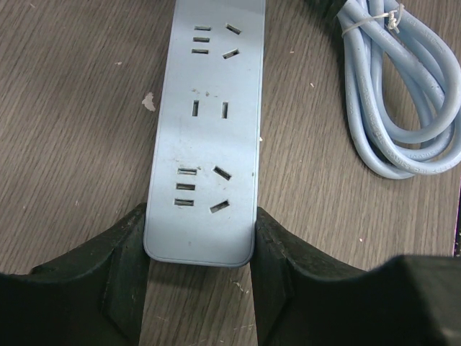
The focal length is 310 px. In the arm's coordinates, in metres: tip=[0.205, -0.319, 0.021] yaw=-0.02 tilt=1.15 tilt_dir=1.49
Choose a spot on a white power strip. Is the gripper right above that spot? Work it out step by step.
White power strip: at (202, 190)
Where the gripper would land: (198, 212)
Gap right in the picture ≈ -0.002 m
Gap up in the picture ≈ 0.004 m
Picture right, in the arm's axes = (cos(yaw), sin(yaw)) = (cos(-0.02), sin(-0.02)) = (1.000, -0.020)
Picture up, in the arm's axes = (-sin(yaw), cos(yaw)) = (0.020, 1.000)
Move = gap right × picture right + gap up × picture up = -0.002 × (1.000, -0.020) + 0.004 × (0.020, 1.000) = (-0.002, 0.004) m
New position = tip + move = (0.205, -0.319) + (-0.002, 0.004) = (0.203, -0.315) m
Distance to move = √((-0.002)² + 0.004²) = 0.004 m
Lined up (within 0.02 m)? 0.004 < 0.02, so yes
